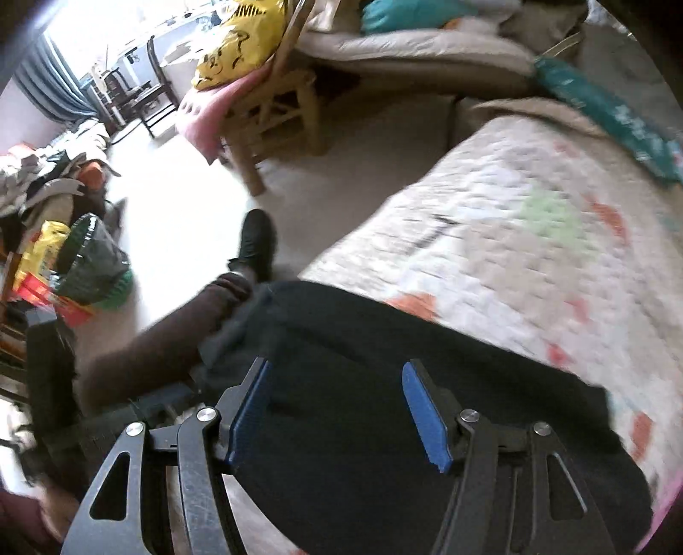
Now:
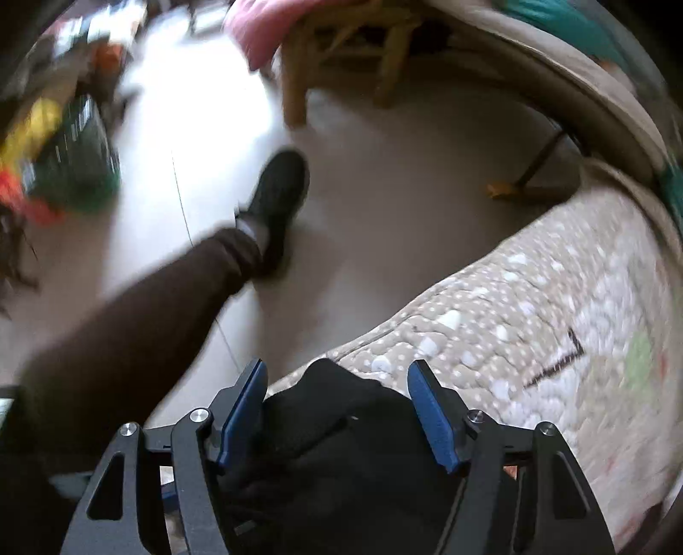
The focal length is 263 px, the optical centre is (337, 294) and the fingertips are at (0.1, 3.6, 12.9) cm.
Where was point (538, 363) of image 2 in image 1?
[409, 242]
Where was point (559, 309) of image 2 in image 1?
[426, 209]
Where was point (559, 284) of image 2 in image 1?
[424, 196]
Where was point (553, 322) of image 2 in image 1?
[419, 217]
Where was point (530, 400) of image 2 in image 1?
[407, 264]
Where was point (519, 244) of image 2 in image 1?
[400, 193]
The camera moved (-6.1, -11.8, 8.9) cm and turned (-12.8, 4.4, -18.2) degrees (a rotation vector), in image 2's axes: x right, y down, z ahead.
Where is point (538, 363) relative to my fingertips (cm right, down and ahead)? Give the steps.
In image 1: (409, 242)
Lens distortion: too large to triangulate
Estimated depth ≈ 12.5 cm
Right of the camera ≈ 12.6 cm
Down from the camera ≈ 4.4 cm
From the fingertips = (right, down, depth) - fingertips = (12.6, 4.4, 12.5) - (0.1, 3.6, 12.9) = (12.5, 0.8, -0.4) cm
Between the fingers? no
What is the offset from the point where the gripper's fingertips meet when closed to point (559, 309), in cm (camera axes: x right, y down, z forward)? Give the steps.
In image 1: (426, 209)
Lens distortion: too large to triangulate
Estimated depth ≈ 13.7 cm
Right of the camera ≈ 15.8 cm
Down from the camera ≈ 1.1 cm
From the fingertips = (right, down, depth) - fingertips = (15.8, 1.1, 13.7) - (0.1, 3.6, 12.9) = (15.7, -2.5, 0.8) cm
Between the fingers? no
